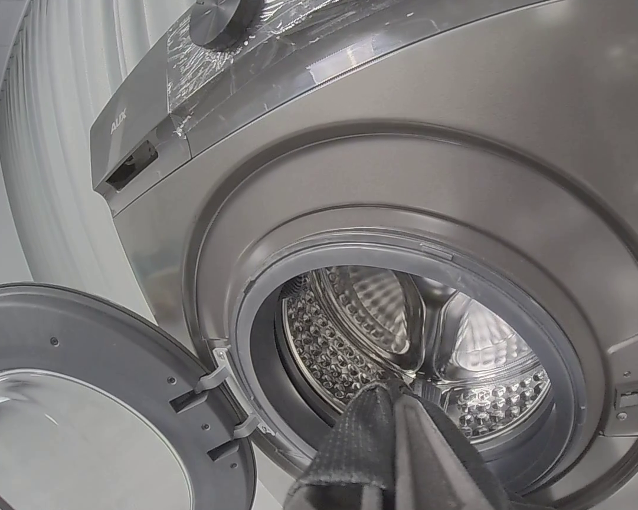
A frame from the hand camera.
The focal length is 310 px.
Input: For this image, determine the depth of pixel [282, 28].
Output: 158 mm
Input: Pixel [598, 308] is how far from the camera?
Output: 137 mm
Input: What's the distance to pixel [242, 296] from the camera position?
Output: 282 mm
